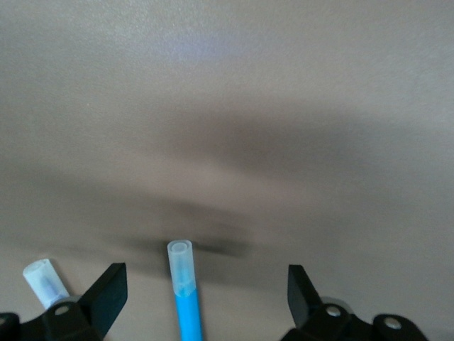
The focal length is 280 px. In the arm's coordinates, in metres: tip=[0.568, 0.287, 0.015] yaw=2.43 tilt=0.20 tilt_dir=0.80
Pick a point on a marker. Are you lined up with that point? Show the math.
Marker: at (179, 249)
Where the gripper would land: (212, 256)
Offset right in the image: about -0.020 m
Offset up in the image: about 0.009 m
Image right, in the arm's axes = (cos(yaw), sin(yaw)) = (cos(2.43), sin(2.43)) = (-0.757, 0.653)
Image up, in the arm's axes = (-sin(yaw), cos(yaw)) = (-0.653, -0.757)
Move = offset right * image right + offset up * image up = -0.020 * (-0.757, 0.653) + 0.009 * (-0.653, -0.757) = (0.009, -0.020) m
Goal = tip + move = (0.568, 0.287) + (0.009, -0.020) = (0.577, 0.267) m
Length of the move = sqrt(0.009^2 + (-0.020)^2) = 0.022 m
Lined up (within 0.02 m)? 0.022 >= 0.02, so no
